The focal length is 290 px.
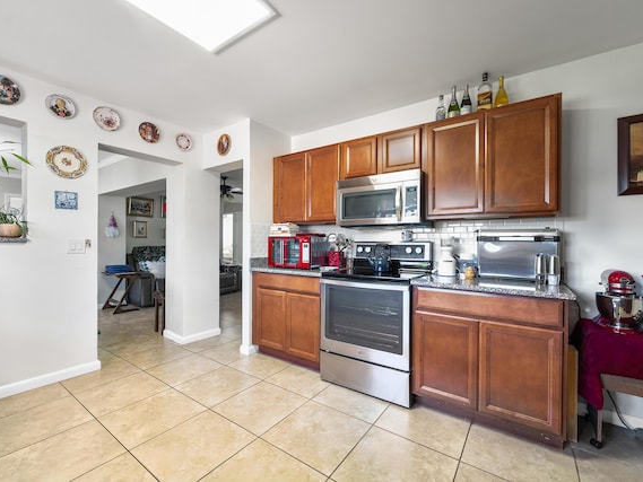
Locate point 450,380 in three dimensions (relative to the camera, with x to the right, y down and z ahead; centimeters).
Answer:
(85, 92, 194)

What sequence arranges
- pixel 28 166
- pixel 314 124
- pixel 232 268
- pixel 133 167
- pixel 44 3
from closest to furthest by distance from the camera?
pixel 44 3, pixel 28 166, pixel 314 124, pixel 133 167, pixel 232 268

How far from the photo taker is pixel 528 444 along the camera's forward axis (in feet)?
5.61

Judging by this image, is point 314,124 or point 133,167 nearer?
point 314,124

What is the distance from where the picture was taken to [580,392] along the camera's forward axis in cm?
181

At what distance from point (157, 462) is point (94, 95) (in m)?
2.94

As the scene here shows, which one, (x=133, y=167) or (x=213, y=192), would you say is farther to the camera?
(x=133, y=167)

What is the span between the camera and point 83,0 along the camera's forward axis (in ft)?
5.07

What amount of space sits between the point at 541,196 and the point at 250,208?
8.08ft

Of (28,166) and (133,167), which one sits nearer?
(28,166)

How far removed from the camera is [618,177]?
1933mm

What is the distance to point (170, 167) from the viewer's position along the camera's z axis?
3608 mm

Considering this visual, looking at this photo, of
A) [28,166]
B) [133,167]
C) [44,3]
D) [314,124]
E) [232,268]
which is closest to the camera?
[44,3]

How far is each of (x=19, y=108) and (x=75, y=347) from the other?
6.56 ft

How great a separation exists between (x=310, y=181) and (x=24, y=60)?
2.32 m

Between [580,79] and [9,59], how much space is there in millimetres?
4045

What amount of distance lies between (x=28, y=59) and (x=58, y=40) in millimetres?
445

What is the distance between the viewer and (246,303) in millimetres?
3115

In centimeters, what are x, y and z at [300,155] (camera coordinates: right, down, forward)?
(-23, -90, 307)

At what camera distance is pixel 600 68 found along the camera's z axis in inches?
79.3

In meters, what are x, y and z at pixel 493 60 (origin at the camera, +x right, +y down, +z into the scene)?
(1.22, -1.28, 2.09)

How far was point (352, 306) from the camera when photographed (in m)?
2.36

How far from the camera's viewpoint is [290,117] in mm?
3063
